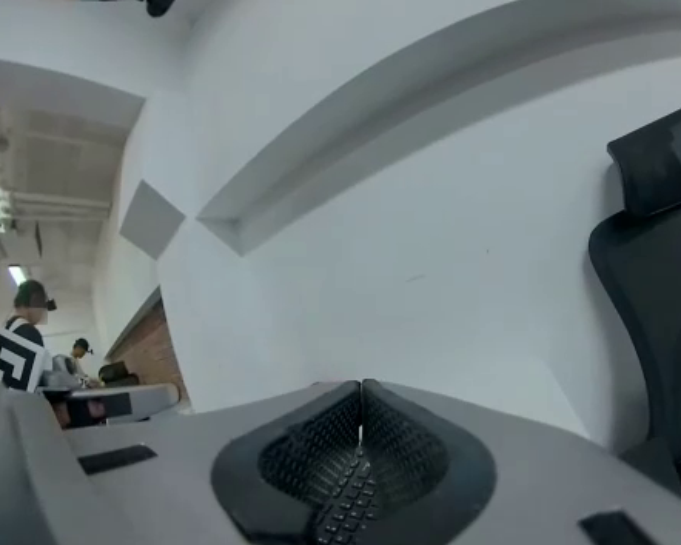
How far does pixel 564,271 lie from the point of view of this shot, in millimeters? 373 millimeters
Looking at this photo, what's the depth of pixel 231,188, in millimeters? 695 millimeters
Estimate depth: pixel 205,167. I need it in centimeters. 71.9 centimeters
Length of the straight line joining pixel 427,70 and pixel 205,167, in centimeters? 75.4 centimeters
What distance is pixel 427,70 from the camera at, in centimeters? 42.8 centimeters
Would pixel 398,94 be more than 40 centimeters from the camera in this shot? yes
